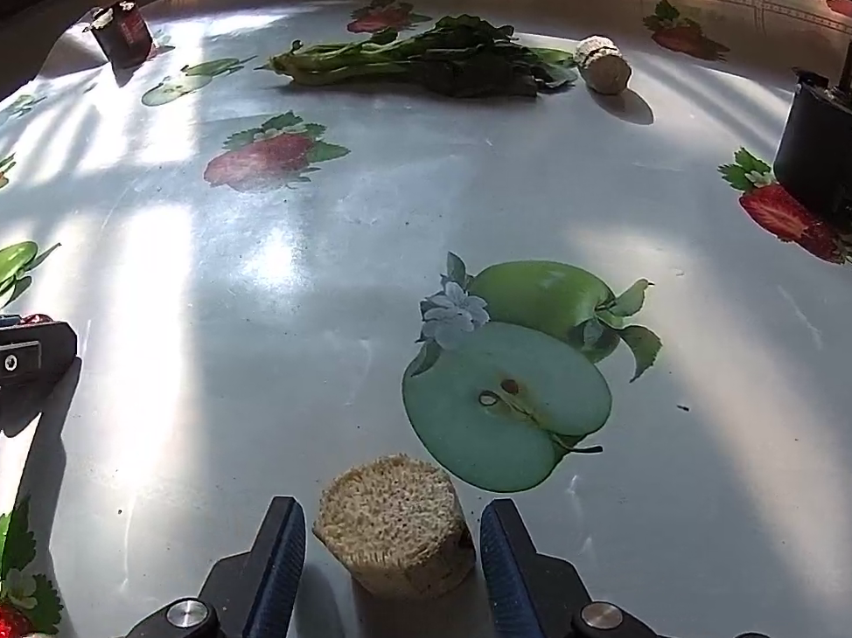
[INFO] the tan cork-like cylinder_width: 28 millimeters.
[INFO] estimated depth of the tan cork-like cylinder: 106 millimeters.
